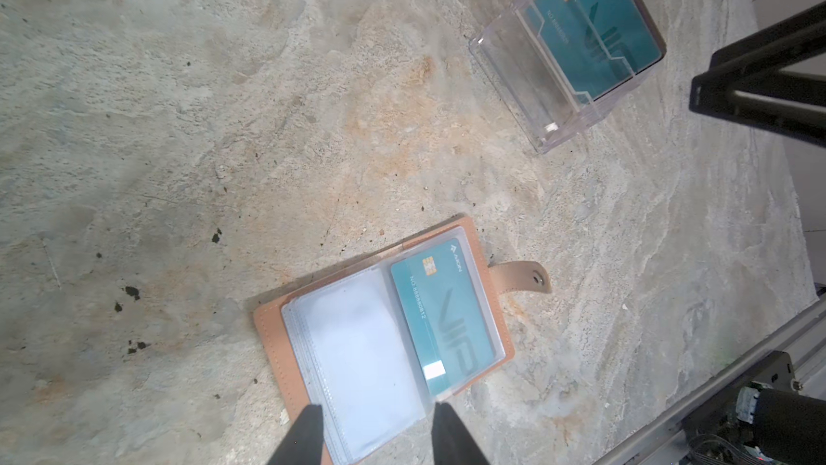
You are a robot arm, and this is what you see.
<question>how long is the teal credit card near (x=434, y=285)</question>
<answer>approximately 0.088 m</answer>
